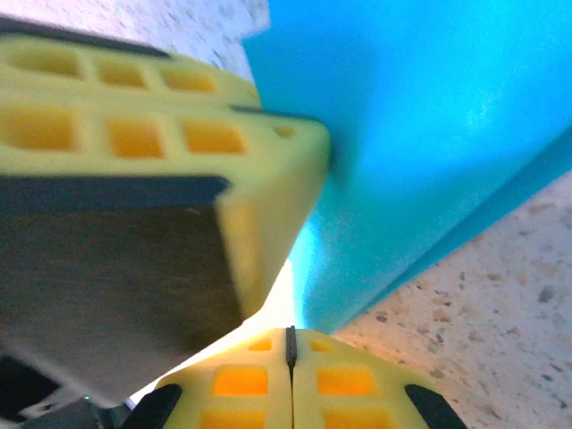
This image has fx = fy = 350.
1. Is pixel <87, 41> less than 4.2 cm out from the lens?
No.
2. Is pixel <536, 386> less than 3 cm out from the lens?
No.
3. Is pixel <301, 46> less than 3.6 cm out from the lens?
No.
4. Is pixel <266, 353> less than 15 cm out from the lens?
Yes.
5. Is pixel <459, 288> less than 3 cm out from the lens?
No.
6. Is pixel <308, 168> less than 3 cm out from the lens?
No.
